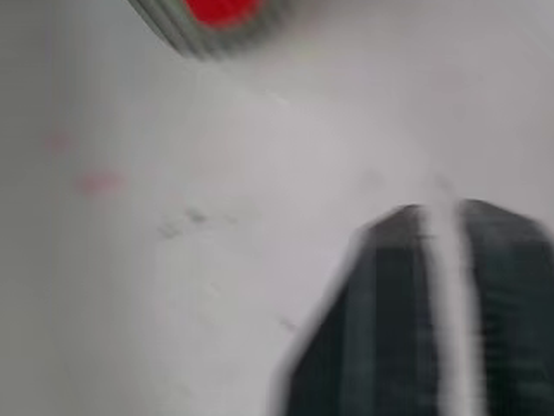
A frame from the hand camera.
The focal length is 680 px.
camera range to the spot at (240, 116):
19.2 cm
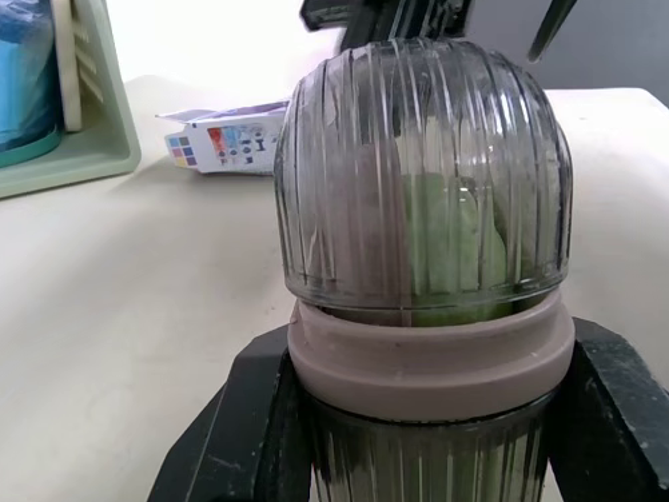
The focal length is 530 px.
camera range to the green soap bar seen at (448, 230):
6.2 cm
